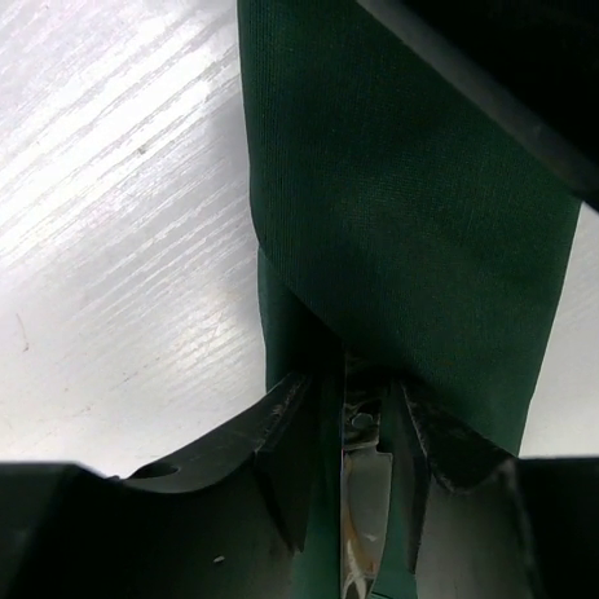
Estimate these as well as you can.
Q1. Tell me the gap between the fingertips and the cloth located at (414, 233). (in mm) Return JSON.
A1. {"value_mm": 46}

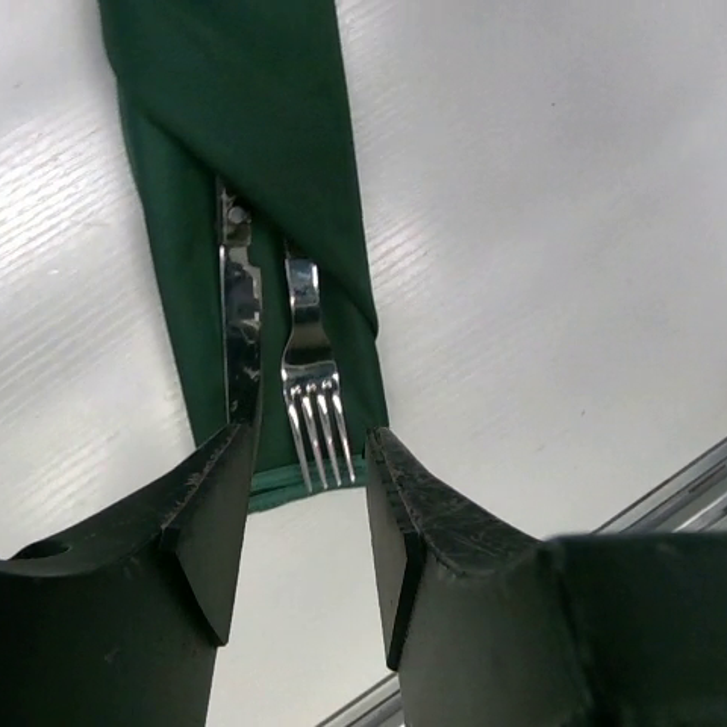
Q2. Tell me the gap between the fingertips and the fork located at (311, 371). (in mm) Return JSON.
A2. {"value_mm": 102}

